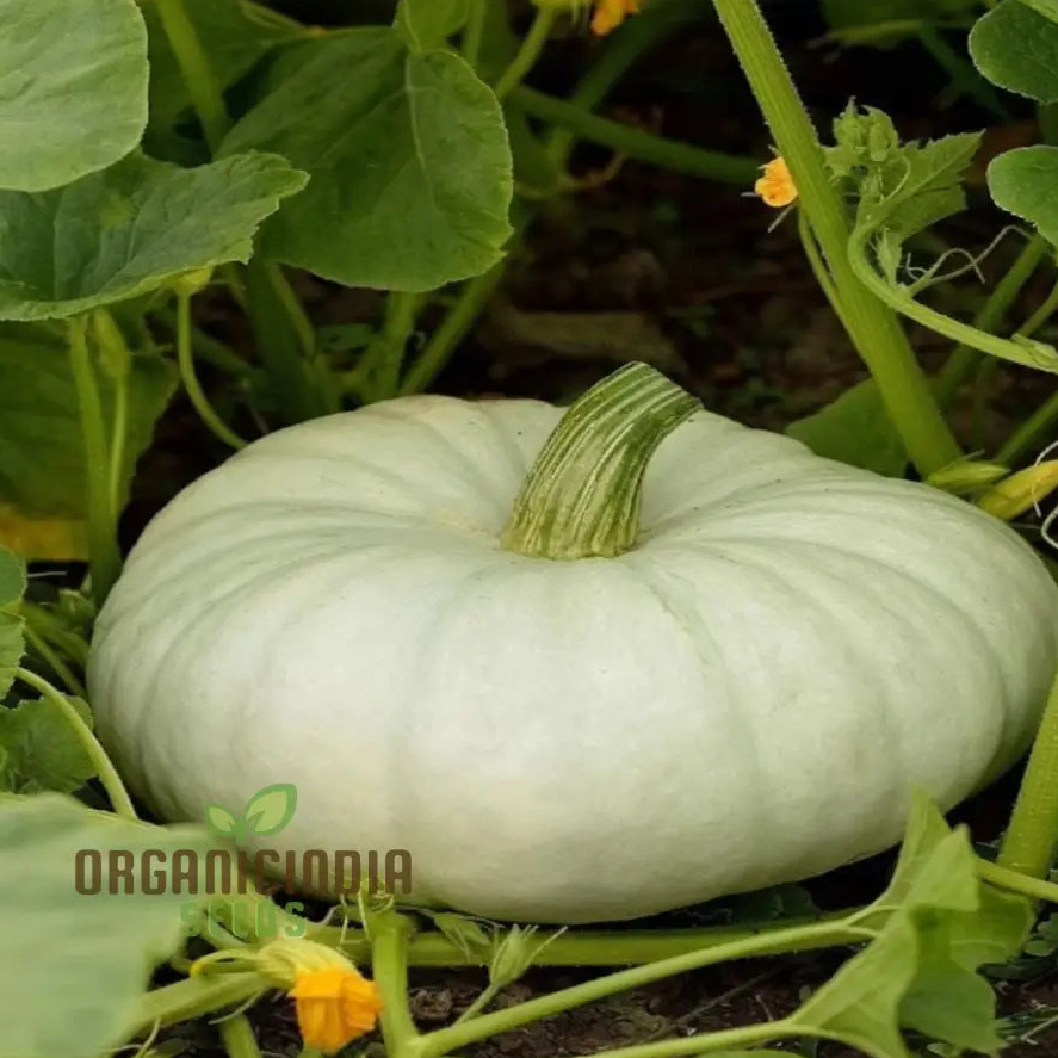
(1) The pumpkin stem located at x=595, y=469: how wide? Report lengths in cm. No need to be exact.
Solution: My estimate is 4cm.
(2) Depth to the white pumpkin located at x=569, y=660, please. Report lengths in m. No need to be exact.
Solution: Close to 0.93m.
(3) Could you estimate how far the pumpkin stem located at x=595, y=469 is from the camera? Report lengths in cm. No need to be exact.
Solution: It's 101cm away.
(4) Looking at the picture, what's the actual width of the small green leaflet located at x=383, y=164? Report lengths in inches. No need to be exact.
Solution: Roughly 4in.
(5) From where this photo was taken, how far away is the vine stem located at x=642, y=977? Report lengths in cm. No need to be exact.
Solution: 82cm.
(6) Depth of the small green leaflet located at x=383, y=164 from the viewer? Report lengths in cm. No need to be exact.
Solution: Close to 112cm.
